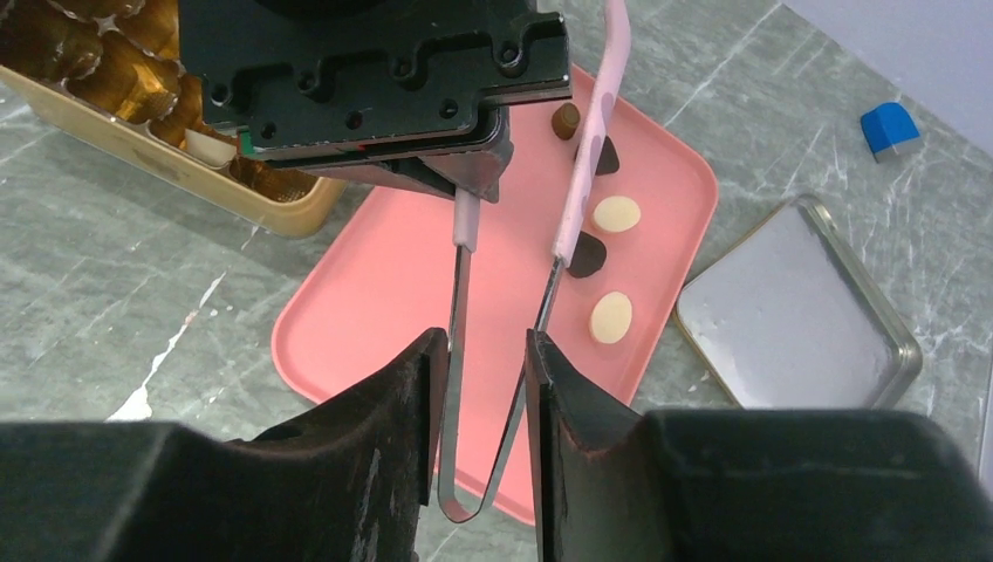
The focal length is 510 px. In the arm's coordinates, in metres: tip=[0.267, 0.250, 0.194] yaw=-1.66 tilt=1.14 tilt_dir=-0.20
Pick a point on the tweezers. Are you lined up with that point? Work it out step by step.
Tweezers: at (466, 219)
Going straight down, the gripper lands at: (425, 380)
Offset right in the image ≈ -0.005 m, ignoring height (the point only appears right of the landing spot because of the viewpoint)
Offset up in the image ≈ 0.043 m
Image right, in the arm's axes = (cos(yaw), sin(yaw)) = (cos(-1.66), sin(-1.66)) = (-0.089, -0.996)
Image up, in the arm's axes = (-sin(yaw), cos(yaw)) = (0.996, -0.089)
Move = offset right × image right + offset up × image up = -0.005 × (-0.089, -0.996) + 0.043 × (0.996, -0.089) = (0.043, 0.001) m
Goal = tip + move = (0.267, 0.250) + (0.043, 0.001) = (0.310, 0.251) m
Length of the move = √(0.043² + 0.001²) = 0.043 m
Lined up (within 0.02 m)? 0.043 ≥ 0.02, so no
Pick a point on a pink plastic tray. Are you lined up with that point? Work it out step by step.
Pink plastic tray: at (377, 286)
Going straight down, the gripper lands at: (425, 380)
Offset right in the image ≈ -0.033 m
Offset up in the image ≈ 0.058 m
Image right, in the arm's axes = (cos(yaw), sin(yaw)) = (cos(-1.66), sin(-1.66)) = (-0.089, -0.996)
Image up, in the arm's axes = (-sin(yaw), cos(yaw)) = (0.996, -0.089)
Move = offset right × image right + offset up × image up = -0.033 × (-0.089, -0.996) + 0.058 × (0.996, -0.089) = (0.061, 0.028) m
Goal = tip + move = (0.267, 0.250) + (0.061, 0.028) = (0.328, 0.278) m
Length of the move = √(0.061² + 0.028²) = 0.067 m
Lined up (within 0.02 m)? 0.067 ≥ 0.02, so no
